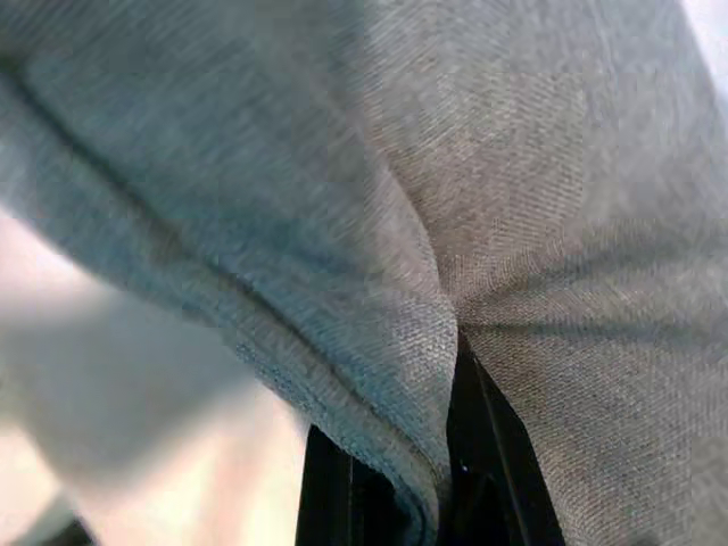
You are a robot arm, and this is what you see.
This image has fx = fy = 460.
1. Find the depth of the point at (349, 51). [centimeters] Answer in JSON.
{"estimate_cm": 6.4}
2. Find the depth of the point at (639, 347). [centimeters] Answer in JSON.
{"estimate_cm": 8.8}
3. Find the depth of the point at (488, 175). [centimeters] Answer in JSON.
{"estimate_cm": 7.4}
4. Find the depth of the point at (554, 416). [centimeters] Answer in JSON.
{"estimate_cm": 8.9}
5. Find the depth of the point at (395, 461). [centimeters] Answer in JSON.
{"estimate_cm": 6.0}
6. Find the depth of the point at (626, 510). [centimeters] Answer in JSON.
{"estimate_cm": 8.4}
